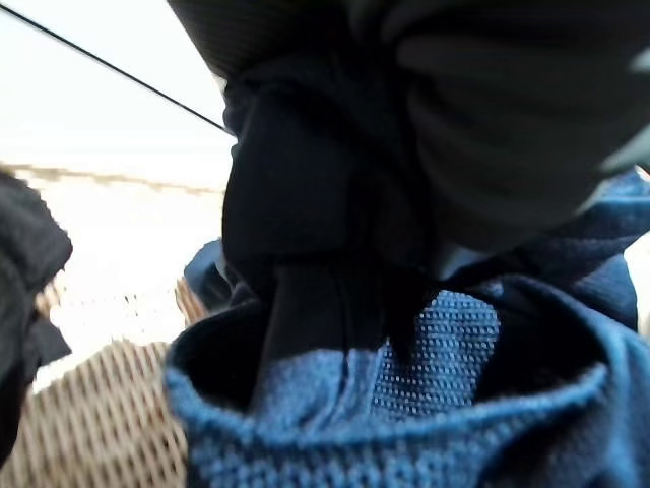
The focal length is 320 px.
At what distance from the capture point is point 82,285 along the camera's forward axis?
0.605 ft

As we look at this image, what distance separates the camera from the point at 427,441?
5.5 centimetres

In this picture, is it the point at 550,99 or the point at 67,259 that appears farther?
the point at 67,259

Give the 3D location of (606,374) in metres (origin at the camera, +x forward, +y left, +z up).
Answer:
(0.064, -0.055, -0.022)

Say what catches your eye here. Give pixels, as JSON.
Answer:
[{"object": "blue cloth", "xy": [406, 406]}]

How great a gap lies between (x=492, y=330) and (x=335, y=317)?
0.038 metres

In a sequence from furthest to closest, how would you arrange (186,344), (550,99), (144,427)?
1. (144,427)
2. (186,344)
3. (550,99)

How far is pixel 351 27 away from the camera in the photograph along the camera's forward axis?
0.198 feet

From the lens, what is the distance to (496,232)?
0.226ft

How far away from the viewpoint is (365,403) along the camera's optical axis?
0.066m

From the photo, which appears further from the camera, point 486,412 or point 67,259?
point 67,259

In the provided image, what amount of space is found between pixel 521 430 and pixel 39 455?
0.181 metres

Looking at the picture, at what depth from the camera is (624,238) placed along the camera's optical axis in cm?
8.1

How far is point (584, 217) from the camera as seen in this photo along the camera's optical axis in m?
0.079

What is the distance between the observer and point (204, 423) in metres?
0.055

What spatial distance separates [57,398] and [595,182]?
0.695 feet

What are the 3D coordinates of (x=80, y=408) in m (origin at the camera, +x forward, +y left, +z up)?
(0.150, 0.119, -0.068)

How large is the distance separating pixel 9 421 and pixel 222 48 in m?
0.173
